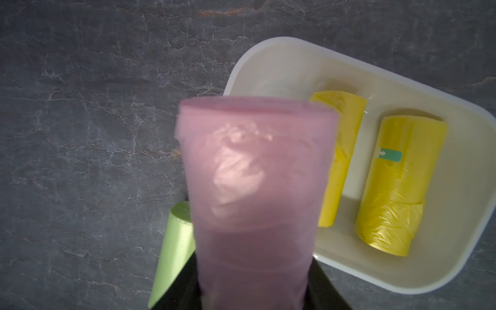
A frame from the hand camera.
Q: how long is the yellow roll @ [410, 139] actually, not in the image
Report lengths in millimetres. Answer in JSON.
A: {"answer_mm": 126}
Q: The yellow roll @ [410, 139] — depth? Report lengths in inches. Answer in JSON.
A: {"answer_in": 6.5}
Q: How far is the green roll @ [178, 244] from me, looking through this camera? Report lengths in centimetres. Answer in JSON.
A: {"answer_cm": 19.4}
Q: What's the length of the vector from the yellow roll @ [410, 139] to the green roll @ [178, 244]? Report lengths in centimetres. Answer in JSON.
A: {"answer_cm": 25.8}
